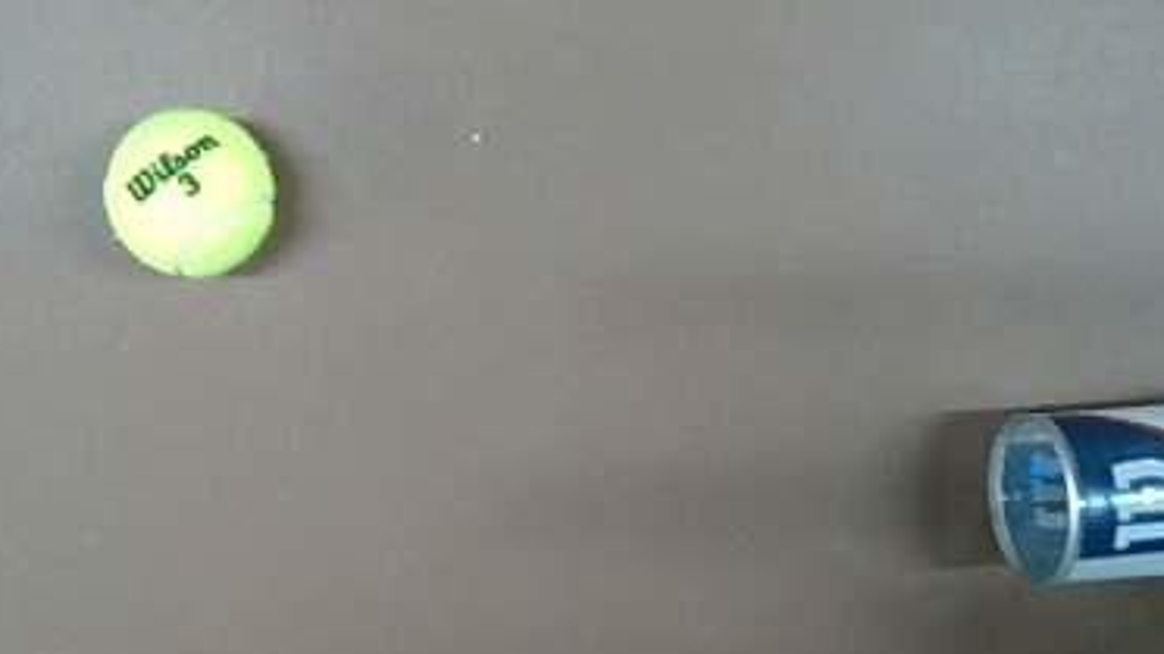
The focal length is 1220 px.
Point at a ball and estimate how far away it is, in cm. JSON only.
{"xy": [189, 192], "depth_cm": 47.9}
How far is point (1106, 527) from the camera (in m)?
0.47
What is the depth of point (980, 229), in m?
0.54
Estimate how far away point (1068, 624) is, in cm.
57.8
